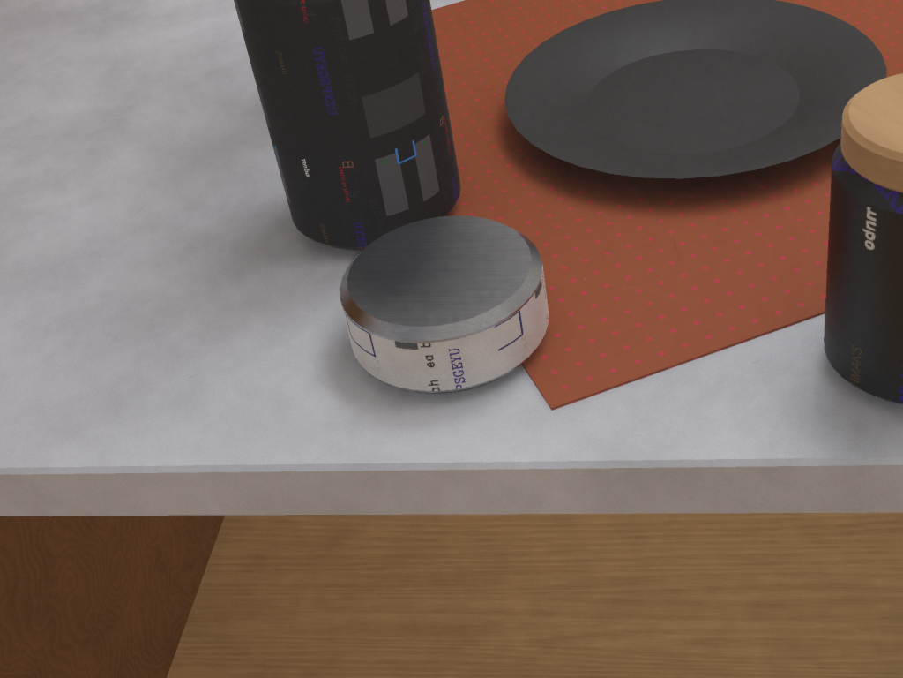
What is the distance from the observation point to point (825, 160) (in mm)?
609

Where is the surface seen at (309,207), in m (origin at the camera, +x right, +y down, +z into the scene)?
(-0.066, -0.061, 0.595)

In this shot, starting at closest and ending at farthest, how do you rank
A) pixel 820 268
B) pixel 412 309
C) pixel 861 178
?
pixel 861 178
pixel 412 309
pixel 820 268

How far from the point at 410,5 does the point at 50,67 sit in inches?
14.80

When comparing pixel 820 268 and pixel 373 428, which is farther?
pixel 820 268

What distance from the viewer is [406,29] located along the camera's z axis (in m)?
0.546

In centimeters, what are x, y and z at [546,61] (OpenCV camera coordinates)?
(5.2, -15.3, 70.0)

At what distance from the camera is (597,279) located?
0.562 meters

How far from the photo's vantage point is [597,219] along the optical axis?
59.9cm

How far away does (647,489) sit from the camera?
48.0cm

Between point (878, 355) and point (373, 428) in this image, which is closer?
point (878, 355)

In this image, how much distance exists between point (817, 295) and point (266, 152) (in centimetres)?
31.6

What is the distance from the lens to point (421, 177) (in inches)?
23.11

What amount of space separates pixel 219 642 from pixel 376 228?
96.4 cm

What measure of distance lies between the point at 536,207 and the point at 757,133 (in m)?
0.118

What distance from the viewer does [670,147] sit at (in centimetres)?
63.1

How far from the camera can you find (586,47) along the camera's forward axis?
0.711m
